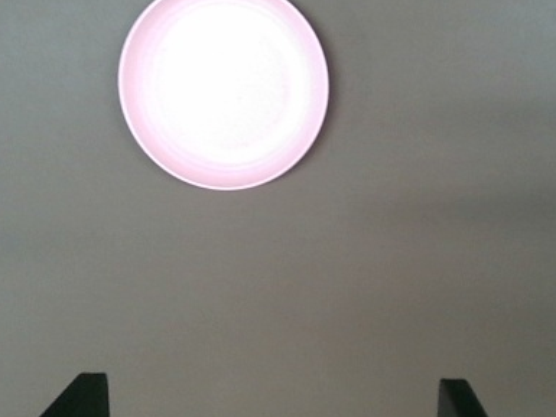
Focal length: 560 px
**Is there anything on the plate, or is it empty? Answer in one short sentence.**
The plate is empty.

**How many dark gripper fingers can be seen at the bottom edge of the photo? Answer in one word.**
Two

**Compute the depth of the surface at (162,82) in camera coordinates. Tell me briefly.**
Maybe 21.7 inches.

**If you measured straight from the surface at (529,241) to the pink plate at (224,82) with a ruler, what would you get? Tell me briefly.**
Around 13.8 inches.

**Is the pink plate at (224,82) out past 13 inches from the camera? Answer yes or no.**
Yes.

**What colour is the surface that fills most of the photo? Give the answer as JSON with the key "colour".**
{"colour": "grey"}

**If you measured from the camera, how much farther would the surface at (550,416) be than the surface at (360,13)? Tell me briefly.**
Approximately 3.4 inches.

